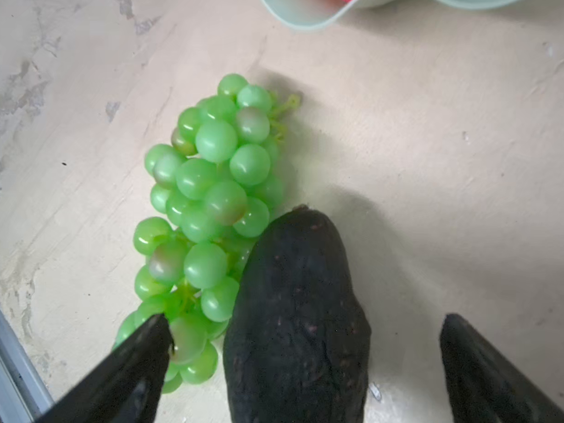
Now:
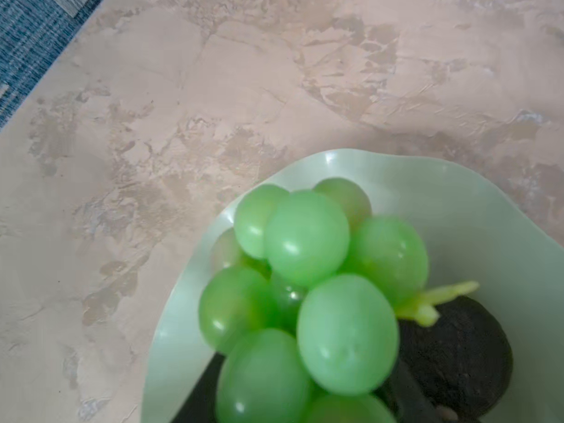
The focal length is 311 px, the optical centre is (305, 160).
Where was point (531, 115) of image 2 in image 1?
out of view
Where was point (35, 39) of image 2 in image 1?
out of view
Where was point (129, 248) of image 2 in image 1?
out of view
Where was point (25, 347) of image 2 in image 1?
[85, 6]
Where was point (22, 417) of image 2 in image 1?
[90, 48]
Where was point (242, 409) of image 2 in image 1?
moved
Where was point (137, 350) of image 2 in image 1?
out of view
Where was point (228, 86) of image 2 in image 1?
out of view
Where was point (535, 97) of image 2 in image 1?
out of view
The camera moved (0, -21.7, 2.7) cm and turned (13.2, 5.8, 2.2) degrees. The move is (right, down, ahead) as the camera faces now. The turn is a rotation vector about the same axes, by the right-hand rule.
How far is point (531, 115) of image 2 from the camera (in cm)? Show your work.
Match in image 1: out of view, so can't triangulate
Estimated depth ≈ 22.8 cm
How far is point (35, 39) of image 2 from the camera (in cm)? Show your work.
Match in image 1: out of view, so can't triangulate
Estimated depth ≈ 49.2 cm
